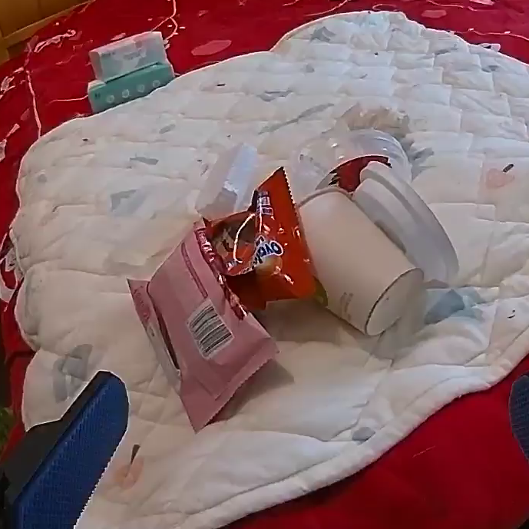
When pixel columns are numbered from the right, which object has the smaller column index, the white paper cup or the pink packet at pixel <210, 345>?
the white paper cup
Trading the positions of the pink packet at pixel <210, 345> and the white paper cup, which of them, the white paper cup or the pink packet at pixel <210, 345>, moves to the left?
the white paper cup
